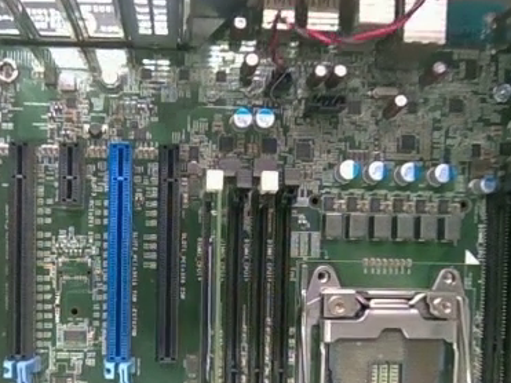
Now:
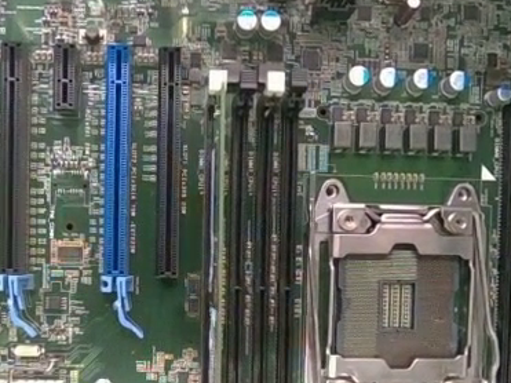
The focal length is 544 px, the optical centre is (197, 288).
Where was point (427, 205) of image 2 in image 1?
[414, 290]
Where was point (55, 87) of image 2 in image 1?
[60, 182]
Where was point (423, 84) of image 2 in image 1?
[410, 178]
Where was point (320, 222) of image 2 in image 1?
[312, 307]
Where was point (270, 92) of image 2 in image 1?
[264, 191]
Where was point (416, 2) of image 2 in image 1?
[403, 100]
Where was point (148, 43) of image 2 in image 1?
[148, 137]
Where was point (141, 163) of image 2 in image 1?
[142, 251]
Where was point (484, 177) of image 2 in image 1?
[468, 261]
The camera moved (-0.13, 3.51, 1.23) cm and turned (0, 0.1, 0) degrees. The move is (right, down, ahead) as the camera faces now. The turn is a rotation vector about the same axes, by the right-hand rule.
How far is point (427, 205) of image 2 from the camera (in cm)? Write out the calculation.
Match in image 1: (414, 290)
Lens distortion: small
Without the rotation = (414, 290) rotated by (0, -0.1, 0) degrees = (413, 290)
Parallax in y = 290 - 205 = 85 px
Pixels from centre = 290 - 288 = 2 px
Depth = (focal length · move down - pixels from centre · move ahead) / parallax = (544 · 3.51 - 2 · 1.23) / 85 = (1909.44 - 2.46) / 85 = 1906.98 / 85 = 22.4 cm
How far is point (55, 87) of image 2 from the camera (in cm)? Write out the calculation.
Match in image 1: (60, 182)
Lens distortion: small
Without the rotation = (60, 182) rotated by (0, -0.1, 0) degrees = (59, 182)
Parallax in y = 182 - 87 = 95 px
Pixels from centre = 182 - 288 = -106 px
Depth = (focal length · move down - pixels from centre · move ahead) / parallax = (544 · 3.51 - (-106) · 1.23) / 95 = (1909.44 - (-130.38)) / 95 = 2039.82 / 95 = 21.5 cm
